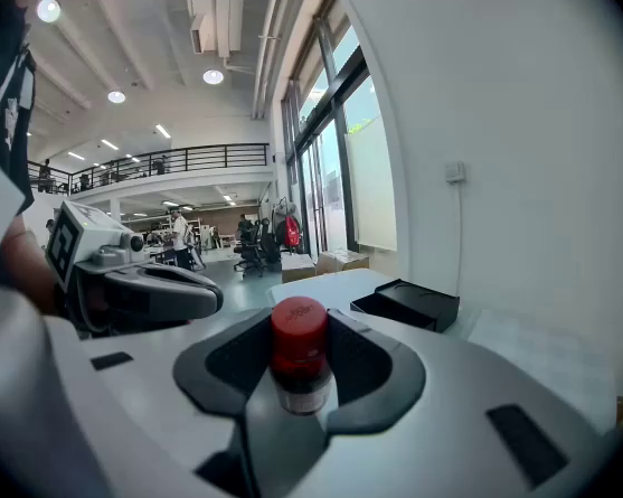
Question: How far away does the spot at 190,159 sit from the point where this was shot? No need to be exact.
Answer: It's roughly 4.0 metres from the lens.

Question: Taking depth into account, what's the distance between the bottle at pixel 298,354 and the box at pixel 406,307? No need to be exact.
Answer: Approximately 0.5 metres.

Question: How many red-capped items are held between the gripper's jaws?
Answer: Just one

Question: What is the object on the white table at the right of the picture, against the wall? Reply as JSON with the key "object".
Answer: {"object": "open black box"}

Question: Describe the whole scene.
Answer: A gripper is holding a small item with a red top near a white table in a bright, high-ceilinged workspace. Another gripper-like device is at the left, near a person's arm. In the background there are office chairs, people, tall windows and an upper level with a black railing.

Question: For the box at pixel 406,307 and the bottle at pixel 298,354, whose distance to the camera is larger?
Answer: My answer is the box.

